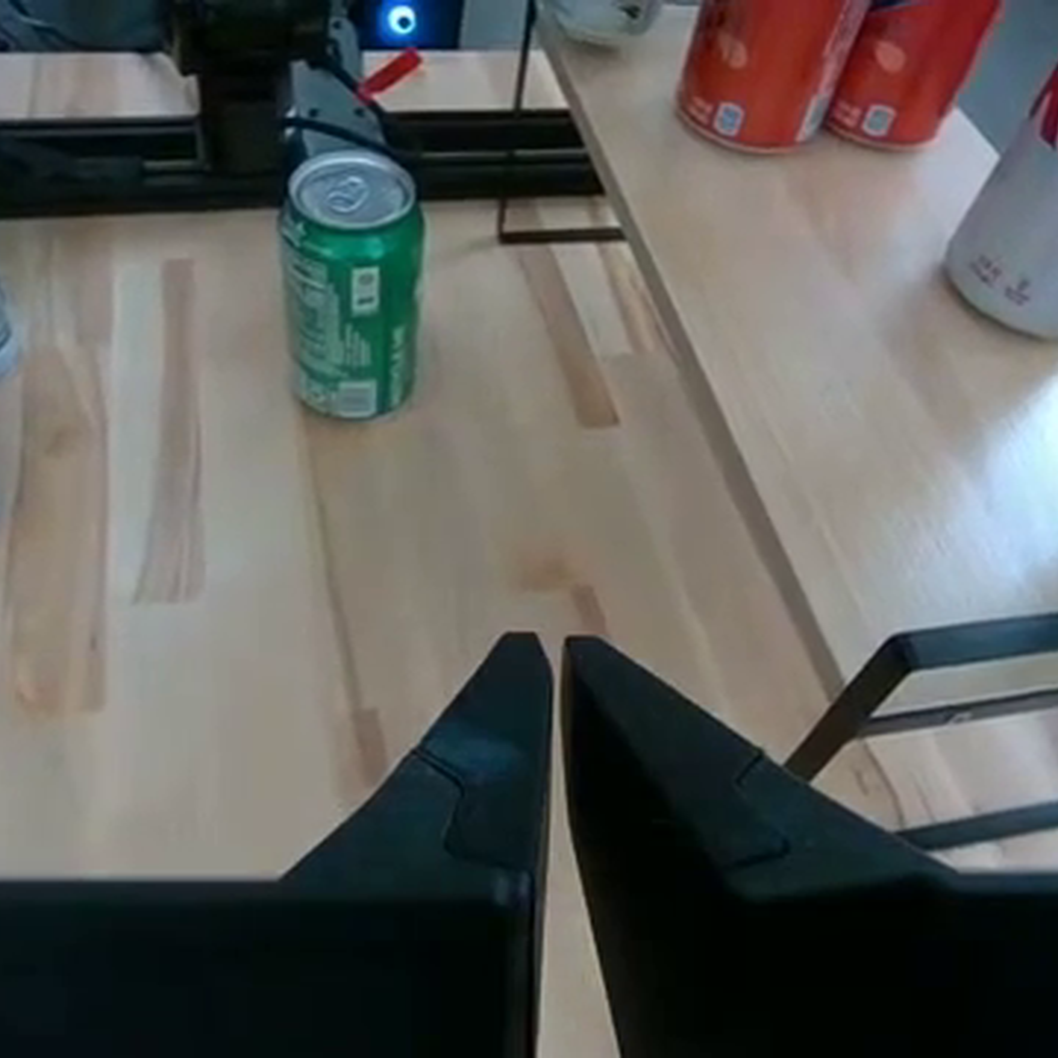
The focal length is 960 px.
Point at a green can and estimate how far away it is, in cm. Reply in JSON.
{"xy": [354, 216], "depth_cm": 40.5}
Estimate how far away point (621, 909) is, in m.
0.080
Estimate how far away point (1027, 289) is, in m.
0.345
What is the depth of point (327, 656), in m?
0.415
